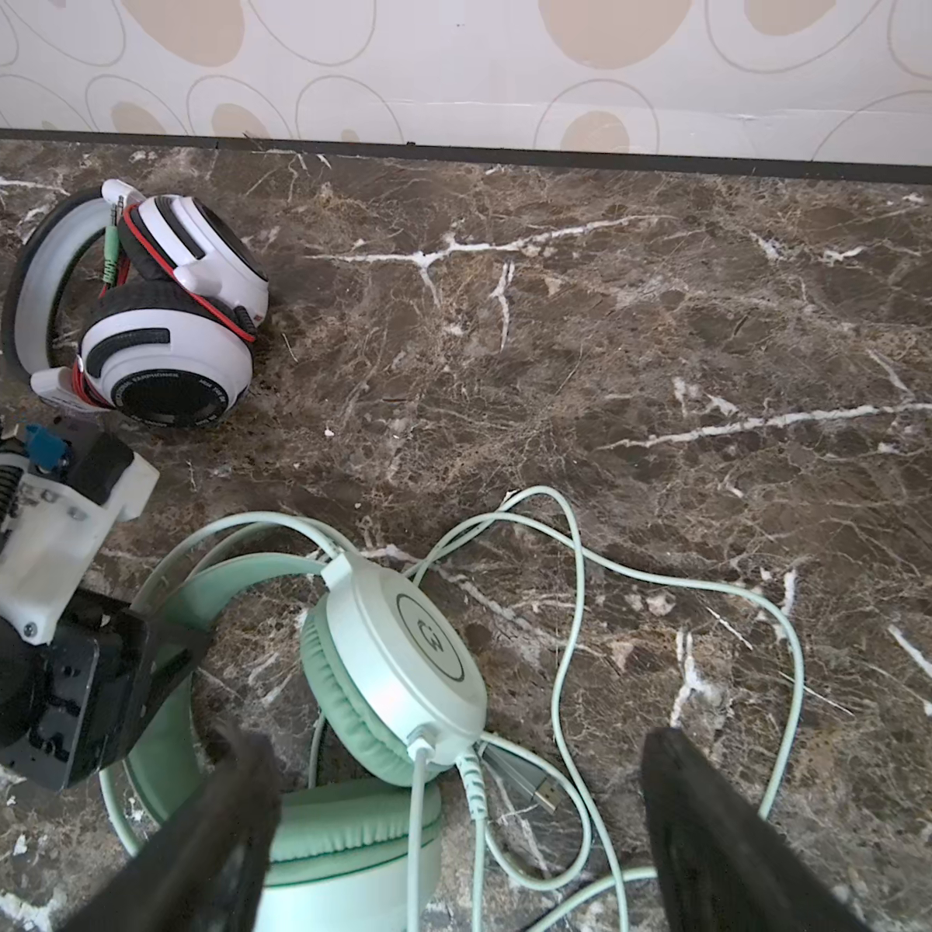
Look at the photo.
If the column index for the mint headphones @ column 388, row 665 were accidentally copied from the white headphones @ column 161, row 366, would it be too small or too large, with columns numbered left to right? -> Too small.
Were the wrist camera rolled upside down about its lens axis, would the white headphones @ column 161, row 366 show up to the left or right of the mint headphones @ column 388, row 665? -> Right.
